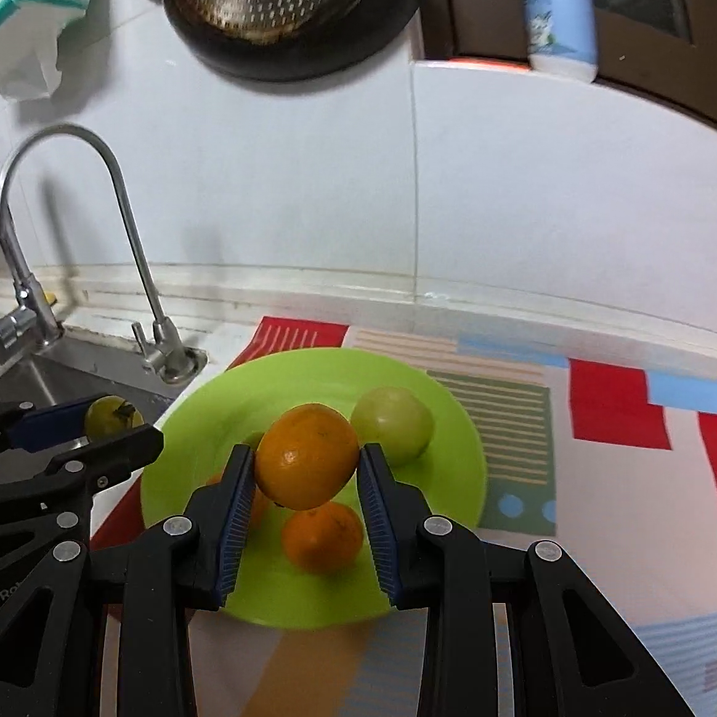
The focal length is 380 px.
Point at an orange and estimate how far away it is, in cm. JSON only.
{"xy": [308, 451], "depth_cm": 10.6}
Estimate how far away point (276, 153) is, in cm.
30.3
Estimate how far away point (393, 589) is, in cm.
6.3
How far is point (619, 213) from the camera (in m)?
0.21
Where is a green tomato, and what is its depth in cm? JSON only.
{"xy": [387, 416], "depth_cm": 22.3}
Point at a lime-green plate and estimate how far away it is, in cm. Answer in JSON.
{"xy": [237, 405], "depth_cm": 28.9}
